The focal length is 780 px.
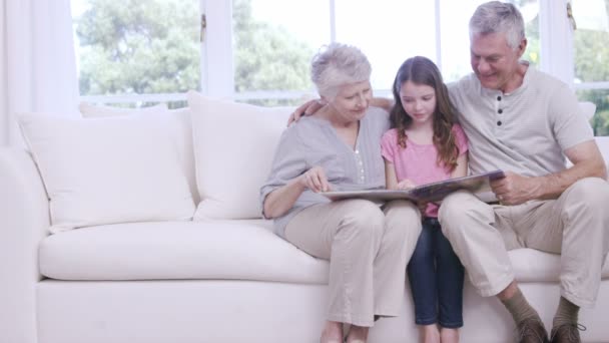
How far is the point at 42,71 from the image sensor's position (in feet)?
12.9

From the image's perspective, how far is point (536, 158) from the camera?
246 cm

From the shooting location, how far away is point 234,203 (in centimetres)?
279

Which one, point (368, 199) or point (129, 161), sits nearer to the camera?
point (368, 199)

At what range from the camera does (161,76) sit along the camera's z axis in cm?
414

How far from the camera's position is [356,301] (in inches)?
84.0

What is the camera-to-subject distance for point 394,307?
84.5 inches

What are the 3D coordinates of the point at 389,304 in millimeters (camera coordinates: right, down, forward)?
(233, 365, 2148)

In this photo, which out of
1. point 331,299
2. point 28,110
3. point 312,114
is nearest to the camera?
point 331,299

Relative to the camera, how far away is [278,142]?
2.57m

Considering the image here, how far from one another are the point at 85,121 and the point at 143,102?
4.62 ft

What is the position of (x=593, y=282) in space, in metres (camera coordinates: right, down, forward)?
(0.79, 0.30, 2.13)

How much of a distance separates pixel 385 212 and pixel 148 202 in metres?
0.88

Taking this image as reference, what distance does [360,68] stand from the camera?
242 centimetres

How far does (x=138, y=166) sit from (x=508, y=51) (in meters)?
1.31

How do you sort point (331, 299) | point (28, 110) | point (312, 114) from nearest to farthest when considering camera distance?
point (331, 299), point (312, 114), point (28, 110)

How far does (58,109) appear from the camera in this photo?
12.9ft

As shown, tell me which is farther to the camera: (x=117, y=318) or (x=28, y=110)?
(x=28, y=110)

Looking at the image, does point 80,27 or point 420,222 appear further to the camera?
point 80,27

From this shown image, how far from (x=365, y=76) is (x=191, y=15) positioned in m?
1.93

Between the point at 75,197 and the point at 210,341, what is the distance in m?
0.70

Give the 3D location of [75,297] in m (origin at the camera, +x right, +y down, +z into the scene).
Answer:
(-0.69, 0.38, 2.37)

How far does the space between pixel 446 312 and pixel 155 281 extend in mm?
871
